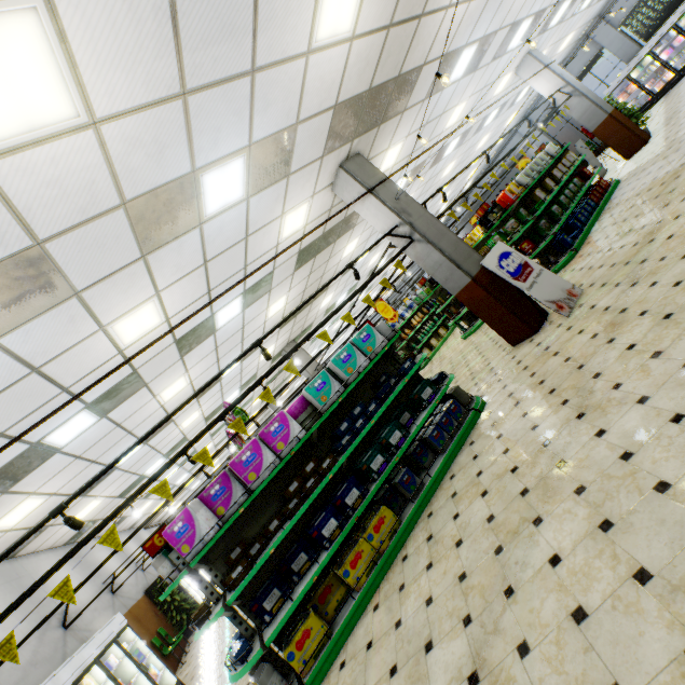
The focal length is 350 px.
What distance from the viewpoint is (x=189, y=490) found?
24068mm

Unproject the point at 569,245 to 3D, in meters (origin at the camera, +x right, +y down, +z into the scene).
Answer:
(5.57, -2.39, 8.51)

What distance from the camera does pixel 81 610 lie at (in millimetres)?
8654

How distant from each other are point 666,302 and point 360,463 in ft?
13.7

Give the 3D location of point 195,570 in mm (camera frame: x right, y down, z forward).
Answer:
(-1842, 2855, 4319)

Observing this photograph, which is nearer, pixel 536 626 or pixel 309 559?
pixel 536 626

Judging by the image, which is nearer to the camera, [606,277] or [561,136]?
[606,277]

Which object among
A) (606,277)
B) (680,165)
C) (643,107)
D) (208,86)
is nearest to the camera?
(208,86)

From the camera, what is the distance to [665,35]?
50.9 ft

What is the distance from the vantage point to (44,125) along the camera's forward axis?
2625mm

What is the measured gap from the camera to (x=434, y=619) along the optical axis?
3085mm

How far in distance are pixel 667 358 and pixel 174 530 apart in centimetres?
548

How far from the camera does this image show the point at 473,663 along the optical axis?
245cm

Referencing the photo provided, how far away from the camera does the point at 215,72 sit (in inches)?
134

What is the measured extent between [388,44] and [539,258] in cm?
606

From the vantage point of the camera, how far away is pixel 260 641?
13.1 feet

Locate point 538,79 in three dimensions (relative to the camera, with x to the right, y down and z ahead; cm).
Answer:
(680, -912, 1199)

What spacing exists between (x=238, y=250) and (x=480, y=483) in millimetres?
5264

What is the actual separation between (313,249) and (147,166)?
5767mm

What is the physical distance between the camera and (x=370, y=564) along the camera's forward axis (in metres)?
4.41

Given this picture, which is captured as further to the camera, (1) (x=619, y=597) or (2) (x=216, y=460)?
(2) (x=216, y=460)

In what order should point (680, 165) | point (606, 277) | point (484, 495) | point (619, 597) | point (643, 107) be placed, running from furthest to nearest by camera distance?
1. point (643, 107)
2. point (680, 165)
3. point (606, 277)
4. point (484, 495)
5. point (619, 597)

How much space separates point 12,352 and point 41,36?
319 centimetres
